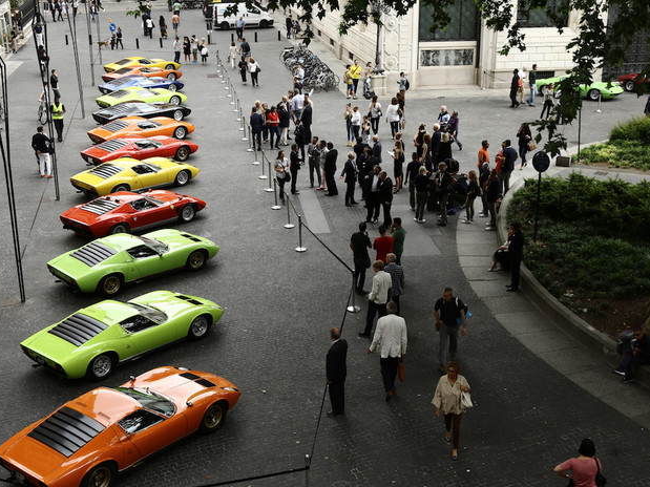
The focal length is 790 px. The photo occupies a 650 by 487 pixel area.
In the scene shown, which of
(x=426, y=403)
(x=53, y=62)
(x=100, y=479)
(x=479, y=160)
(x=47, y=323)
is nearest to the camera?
(x=100, y=479)

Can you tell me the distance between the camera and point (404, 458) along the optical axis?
34.4ft

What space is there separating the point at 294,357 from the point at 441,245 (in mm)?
6279

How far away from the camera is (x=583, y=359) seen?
13.1 m

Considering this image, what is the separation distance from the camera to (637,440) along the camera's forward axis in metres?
10.9

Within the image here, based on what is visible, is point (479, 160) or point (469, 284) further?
point (479, 160)

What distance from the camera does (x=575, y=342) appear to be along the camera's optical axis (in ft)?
44.9

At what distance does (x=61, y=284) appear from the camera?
1620 cm

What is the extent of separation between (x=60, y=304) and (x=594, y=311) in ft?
32.8

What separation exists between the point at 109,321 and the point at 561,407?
23.5ft

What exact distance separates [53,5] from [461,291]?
2191 inches

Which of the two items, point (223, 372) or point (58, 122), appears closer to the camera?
point (223, 372)

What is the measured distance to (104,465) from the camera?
976cm

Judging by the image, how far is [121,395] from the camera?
10699 mm

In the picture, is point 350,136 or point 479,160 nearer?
point 479,160

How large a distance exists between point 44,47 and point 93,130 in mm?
16753

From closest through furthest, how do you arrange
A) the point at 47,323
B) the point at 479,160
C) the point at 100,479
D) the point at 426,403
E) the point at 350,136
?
the point at 100,479 → the point at 426,403 → the point at 47,323 → the point at 479,160 → the point at 350,136

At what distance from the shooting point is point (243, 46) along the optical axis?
134 ft

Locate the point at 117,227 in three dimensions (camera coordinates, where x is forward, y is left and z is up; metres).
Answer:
(18.32, 4.81, 0.38)

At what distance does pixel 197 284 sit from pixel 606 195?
32.4 ft

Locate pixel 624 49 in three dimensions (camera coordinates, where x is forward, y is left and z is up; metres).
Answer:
(12.71, -4.85, 3.14)

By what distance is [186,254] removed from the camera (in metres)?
16.4

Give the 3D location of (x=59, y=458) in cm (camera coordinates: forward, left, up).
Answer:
(959, 320, -259)
